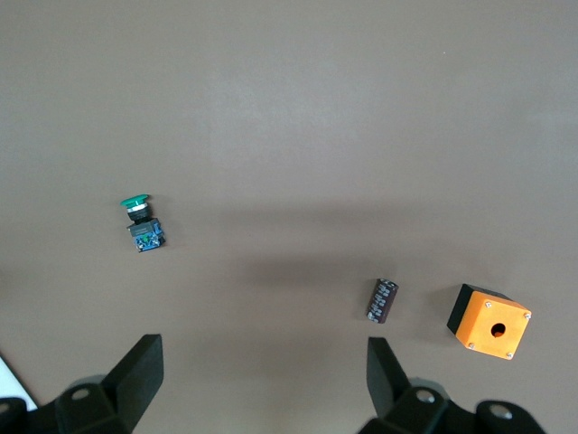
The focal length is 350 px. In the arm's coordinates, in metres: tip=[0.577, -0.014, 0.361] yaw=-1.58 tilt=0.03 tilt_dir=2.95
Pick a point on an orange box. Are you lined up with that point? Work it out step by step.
Orange box: at (489, 323)
Spot straight below the gripper: (282, 222)
Gap right in the image ≈ 0.289 m
Gap up in the image ≈ -0.139 m
Image right, in the arm's axes = (cos(yaw), sin(yaw)) = (cos(-1.58), sin(-1.58)) = (-0.009, -1.000)
Image up, in the arm's axes = (-sin(yaw), cos(yaw)) = (1.000, -0.009)
Move = gap right * image right + gap up * image up = 0.289 * (-0.009, -1.000) + (-0.139) * (1.000, -0.009) = (-0.142, -0.288) m
New position = tip + move = (0.577, -0.014) + (-0.142, -0.288) = (0.435, -0.302) m
Distance to move = sqrt((-0.142)^2 + (-0.288)^2) = 0.321 m
Lined up (within 0.02 m)? 0.321 >= 0.02, so no
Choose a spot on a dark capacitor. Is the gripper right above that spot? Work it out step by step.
Dark capacitor: at (382, 299)
Spot straight below the gripper: (282, 222)
Gap right in the image ≈ 0.145 m
Gap up in the image ≈ -0.114 m
Image right, in the arm's axes = (cos(yaw), sin(yaw)) = (cos(-1.58), sin(-1.58)) = (-0.009, -1.000)
Image up, in the arm's axes = (-sin(yaw), cos(yaw)) = (1.000, -0.009)
Move = gap right * image right + gap up * image up = 0.145 * (-0.009, -1.000) + (-0.114) * (1.000, -0.009) = (-0.115, -0.144) m
New position = tip + move = (0.577, -0.014) + (-0.115, -0.144) = (0.462, -0.158) m
Distance to move = sqrt((-0.115)^2 + (-0.144)^2) = 0.184 m
Lined up (within 0.02 m)? 0.184 >= 0.02, so no
